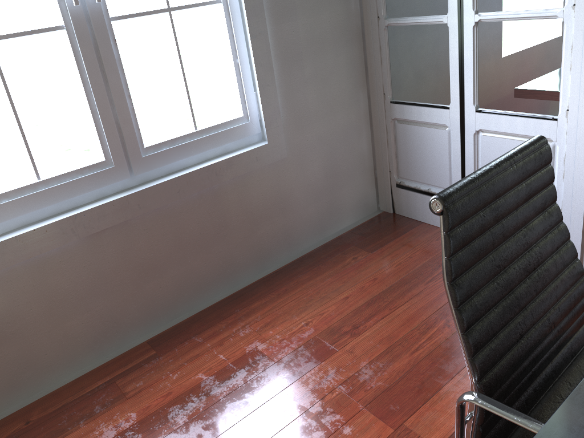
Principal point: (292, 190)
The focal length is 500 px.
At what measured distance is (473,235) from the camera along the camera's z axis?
1.01 meters

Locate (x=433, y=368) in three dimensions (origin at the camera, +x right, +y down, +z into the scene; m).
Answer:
(0.54, 0.68, 1.94)

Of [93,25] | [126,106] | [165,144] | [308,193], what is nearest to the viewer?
[93,25]

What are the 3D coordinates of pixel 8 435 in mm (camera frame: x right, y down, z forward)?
(-1088, 940, 1939)

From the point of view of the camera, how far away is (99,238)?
219cm

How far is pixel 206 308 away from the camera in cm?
254

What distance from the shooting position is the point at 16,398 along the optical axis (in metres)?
2.11

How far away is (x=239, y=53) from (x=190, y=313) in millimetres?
1325

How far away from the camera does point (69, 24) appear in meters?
2.00

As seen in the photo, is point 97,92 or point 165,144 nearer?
point 97,92

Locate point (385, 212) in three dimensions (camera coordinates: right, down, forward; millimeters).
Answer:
(599, 139, 3243)

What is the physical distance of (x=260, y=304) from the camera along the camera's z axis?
8.21 feet

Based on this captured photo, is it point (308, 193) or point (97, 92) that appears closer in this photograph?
point (97, 92)

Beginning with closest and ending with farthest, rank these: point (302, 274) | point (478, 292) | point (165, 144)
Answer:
point (478, 292) < point (165, 144) < point (302, 274)

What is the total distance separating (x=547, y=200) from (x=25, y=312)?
196cm

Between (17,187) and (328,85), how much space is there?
163cm

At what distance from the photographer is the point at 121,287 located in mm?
2296

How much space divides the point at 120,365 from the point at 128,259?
47 cm

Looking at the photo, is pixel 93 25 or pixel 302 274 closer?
pixel 93 25

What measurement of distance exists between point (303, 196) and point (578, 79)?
1455 mm

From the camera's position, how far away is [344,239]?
118 inches

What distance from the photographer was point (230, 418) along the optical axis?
1.86 meters

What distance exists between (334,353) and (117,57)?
155 cm
